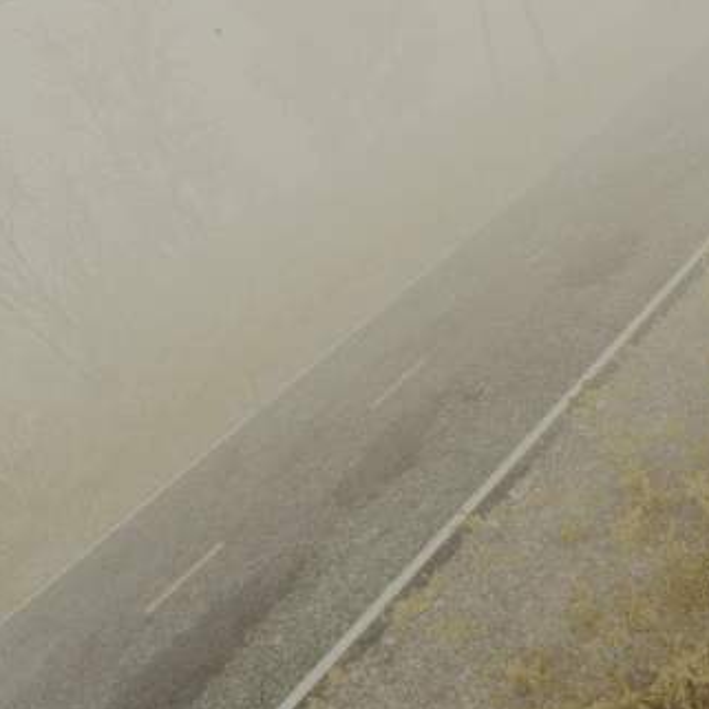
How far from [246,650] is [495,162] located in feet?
61.5

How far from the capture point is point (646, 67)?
86.4ft

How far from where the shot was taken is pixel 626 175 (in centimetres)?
1689

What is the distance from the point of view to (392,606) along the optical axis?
8524mm

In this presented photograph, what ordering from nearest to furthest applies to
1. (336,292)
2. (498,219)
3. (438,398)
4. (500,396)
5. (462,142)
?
(500,396)
(438,398)
(498,219)
(336,292)
(462,142)

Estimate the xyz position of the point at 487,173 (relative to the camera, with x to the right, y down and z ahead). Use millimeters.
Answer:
(4358, -5809, 23240)

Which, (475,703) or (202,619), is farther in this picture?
(202,619)

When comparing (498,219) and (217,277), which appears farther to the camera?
(217,277)

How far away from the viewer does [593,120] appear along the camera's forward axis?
23.6 m

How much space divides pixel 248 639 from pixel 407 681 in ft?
8.14

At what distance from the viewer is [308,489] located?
11.5m

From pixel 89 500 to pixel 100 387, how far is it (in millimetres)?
7262

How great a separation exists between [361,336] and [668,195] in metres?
7.24

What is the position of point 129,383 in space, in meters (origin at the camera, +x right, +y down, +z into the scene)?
(-6.95, 0.97, 22.27)

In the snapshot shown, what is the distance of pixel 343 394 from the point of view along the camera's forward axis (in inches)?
551

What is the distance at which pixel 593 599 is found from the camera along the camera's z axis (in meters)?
7.34

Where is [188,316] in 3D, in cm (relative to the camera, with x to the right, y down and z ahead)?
(-578, -124, 2533)

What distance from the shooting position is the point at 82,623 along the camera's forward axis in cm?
1127

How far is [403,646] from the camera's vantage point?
26.4 ft

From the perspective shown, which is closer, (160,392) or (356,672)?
(356,672)

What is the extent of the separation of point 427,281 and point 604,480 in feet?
30.5

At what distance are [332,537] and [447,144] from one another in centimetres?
2322

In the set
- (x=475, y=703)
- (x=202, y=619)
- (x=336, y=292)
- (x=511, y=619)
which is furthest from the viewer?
(x=336, y=292)
